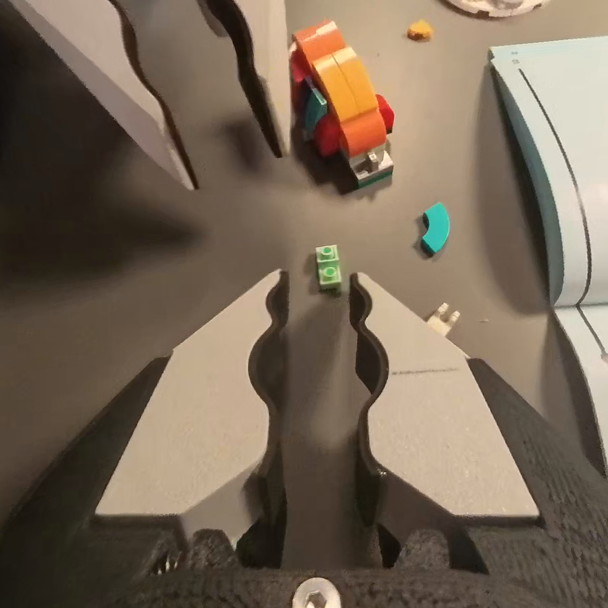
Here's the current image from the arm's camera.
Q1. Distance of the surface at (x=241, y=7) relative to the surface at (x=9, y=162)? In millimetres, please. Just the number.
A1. 135

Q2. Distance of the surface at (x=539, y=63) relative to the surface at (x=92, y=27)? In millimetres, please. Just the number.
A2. 173

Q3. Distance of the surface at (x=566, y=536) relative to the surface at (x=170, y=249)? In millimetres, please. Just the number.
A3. 156

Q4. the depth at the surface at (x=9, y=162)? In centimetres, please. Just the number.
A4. 19.5

